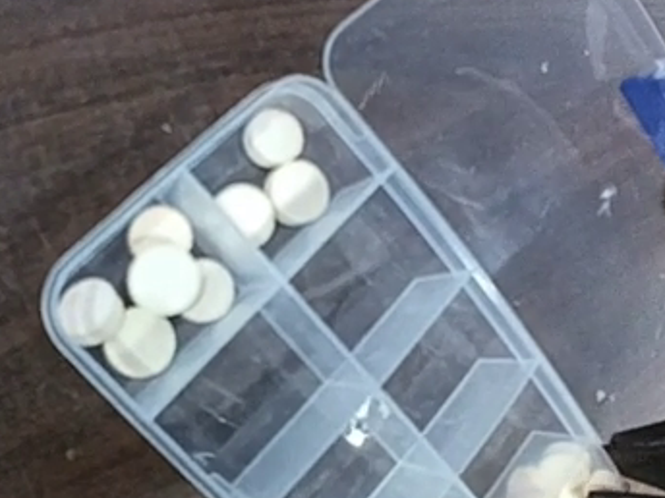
(1) What is the distance between the camera and point <76, 332>?
Solution: 10 cm.
(2) What is the distance between the camera and point <184, 348>?
Solution: 11 cm.
(3) What is the distance between the camera and point <548, 495>?
Solution: 13 cm.
(4) What is the distance between the camera and point <12, 24>?
Solution: 11 cm.
(5) What is the distance between the camera and point <536, 435>?
Solution: 15 cm.
